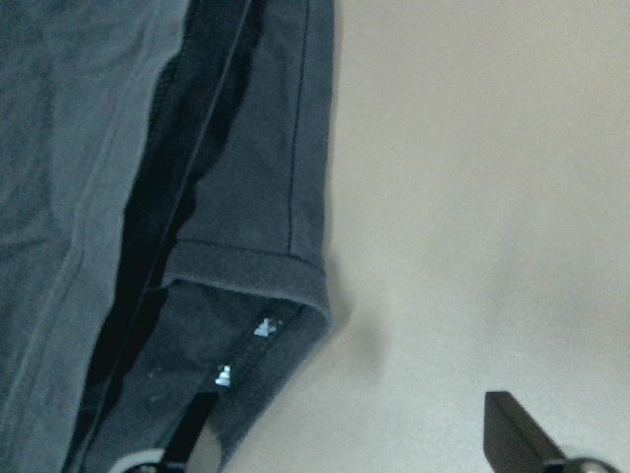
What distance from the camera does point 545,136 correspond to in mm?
212

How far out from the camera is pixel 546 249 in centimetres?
19.9

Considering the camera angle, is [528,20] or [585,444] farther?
[528,20]

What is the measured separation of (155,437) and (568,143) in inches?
8.55

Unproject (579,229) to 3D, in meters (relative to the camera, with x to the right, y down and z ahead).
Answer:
(0.118, -0.003, 0.204)

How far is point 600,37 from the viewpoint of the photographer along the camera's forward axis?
0.233m

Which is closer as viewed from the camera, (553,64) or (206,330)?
(206,330)

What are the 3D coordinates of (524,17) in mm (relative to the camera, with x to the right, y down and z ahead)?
(104, -109, 226)

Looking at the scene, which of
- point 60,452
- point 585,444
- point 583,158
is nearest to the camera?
point 60,452

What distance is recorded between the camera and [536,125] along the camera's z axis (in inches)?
8.35

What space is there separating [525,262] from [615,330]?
0.049m

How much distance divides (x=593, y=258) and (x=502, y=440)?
11.7 centimetres

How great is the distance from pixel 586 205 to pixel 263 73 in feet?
0.515

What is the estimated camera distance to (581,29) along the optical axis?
23.2 centimetres

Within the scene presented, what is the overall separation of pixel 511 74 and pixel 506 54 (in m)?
0.011

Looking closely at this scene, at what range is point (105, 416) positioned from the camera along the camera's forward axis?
0.533ft

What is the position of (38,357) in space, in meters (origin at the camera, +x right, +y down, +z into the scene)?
(-0.101, 0.045, 0.165)

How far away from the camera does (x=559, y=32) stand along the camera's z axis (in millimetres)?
229

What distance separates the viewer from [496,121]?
0.685 ft

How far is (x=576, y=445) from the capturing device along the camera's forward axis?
18.2cm

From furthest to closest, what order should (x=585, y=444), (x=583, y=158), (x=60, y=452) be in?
(x=583, y=158) → (x=585, y=444) → (x=60, y=452)

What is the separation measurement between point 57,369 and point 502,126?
209 millimetres

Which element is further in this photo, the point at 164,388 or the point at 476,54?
the point at 476,54
